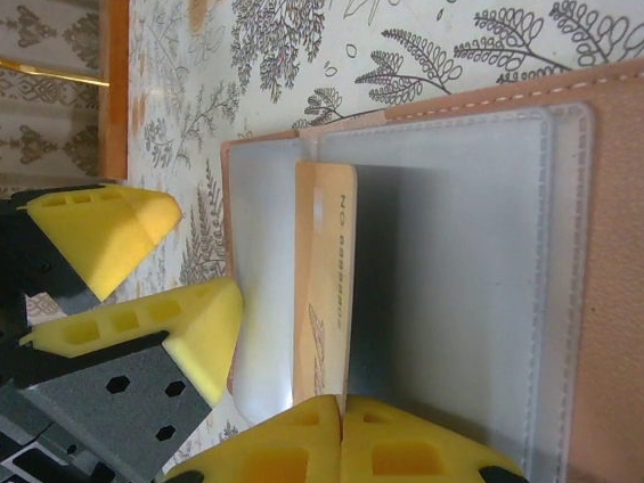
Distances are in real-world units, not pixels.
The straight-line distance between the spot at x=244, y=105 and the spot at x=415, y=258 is 12.0 cm.
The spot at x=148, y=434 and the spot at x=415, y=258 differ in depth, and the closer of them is the spot at x=415, y=258.
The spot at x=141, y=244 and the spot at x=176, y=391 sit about 10.8 cm from each other.
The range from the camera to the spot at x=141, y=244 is 22.2 cm.
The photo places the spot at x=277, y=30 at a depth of 15.5 cm.
